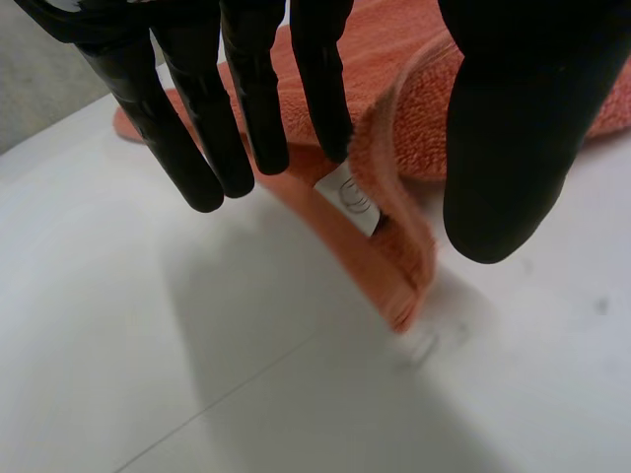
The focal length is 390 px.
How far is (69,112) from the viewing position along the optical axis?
53.0cm

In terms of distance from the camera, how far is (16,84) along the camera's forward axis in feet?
1.613

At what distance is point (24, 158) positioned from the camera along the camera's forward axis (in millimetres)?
457

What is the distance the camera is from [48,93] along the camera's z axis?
51.0cm

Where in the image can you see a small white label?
(351,195)

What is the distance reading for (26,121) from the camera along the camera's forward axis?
1.693 ft

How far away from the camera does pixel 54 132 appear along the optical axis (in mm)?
487
